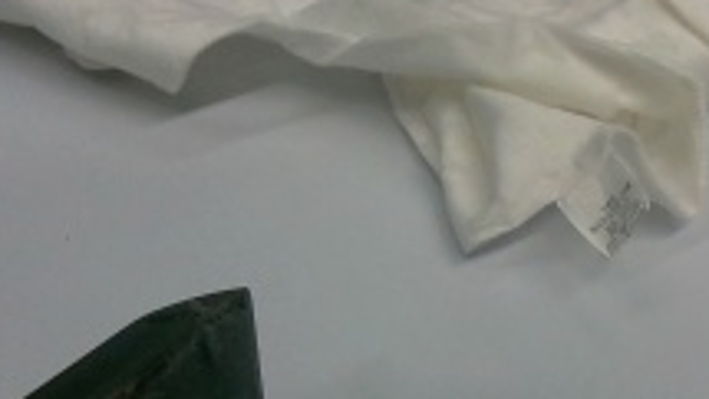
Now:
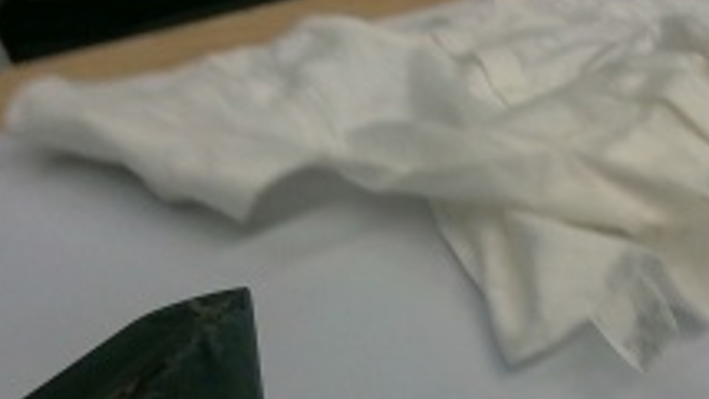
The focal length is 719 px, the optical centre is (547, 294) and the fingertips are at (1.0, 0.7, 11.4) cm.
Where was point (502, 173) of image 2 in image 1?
[464, 41]
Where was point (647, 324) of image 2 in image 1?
[618, 206]
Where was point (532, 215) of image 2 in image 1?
[496, 91]
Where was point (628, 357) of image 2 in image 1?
[595, 242]
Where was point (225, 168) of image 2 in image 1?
[151, 31]
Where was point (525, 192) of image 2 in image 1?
[489, 65]
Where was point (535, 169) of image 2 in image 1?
[501, 39]
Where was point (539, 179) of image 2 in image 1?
[505, 50]
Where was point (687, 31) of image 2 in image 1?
out of view
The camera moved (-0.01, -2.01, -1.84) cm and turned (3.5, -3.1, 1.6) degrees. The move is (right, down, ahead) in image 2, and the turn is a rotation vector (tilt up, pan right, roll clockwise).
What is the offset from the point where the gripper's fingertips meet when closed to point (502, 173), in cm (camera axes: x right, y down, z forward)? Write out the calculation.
Match in image 1: (464, 41)
Lens distortion: small
Without the rotation = (464, 41) rotated by (-3.5, 3.1, -1.6) degrees = (498, 92)
Parallax in y = 92 - 173 = -81 px
Pixels from centre = 92 - 294 = -202 px
Depth = (focal length × move down - pixels from centre × move ahead) / parallax = (719 × (-2.01) - (-202) × (-1.84)) / (-81) = (-1445.19 - 371.68) / (-81) = -1816.87 / (-81) = 22.4 cm
Right of the camera = (x - centre x) × depth / focal length = (502 - 547) × 22.4 / 719 = -1.4 cm
Down from the camera = (y - centre y) × depth / focal length = (173 - 294) × 22.4 / 719 = -3.8 cm
From the fingertips = (right, down, depth) - fingertips = (-1.4, -3.8, 22.4) - (1.0, 0.7, 11.4) = (-2.4, -4.5, 11.0) cm
Between the fingers? no
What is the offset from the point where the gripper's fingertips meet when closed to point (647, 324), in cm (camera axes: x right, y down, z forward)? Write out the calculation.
Match in image 1: (618, 206)
Lens distortion: small
Without the rotation = (618, 206) rotated by (-3.5, 3.1, -1.6) degrees = (655, 247)
Parallax in y = 247 - 324 = -77 px
Pixels from centre = 247 - 294 = -47 px
Depth = (focal length × move down - pixels from centre × move ahead) / parallax = (719 × (-2.01) - (-47) × (-1.84)) / (-77) = (-1445.19 - 86.48) / (-77) = -1531.67 / (-77) = 19.9 cm
Right of the camera = (x - centre x) × depth / focal length = (647 - 547) × 19.9 / 719 = 2.8 cm
Down from the camera = (y - centre y) × depth / focal length = (324 - 294) × 19.9 / 719 = 0.8 cm
From the fingertips = (right, down, depth) - fingertips = (2.8, 0.8, 19.9) - (1.0, 0.7, 11.4) = (1.8, 0.1, 8.5) cm
Between the fingers? no
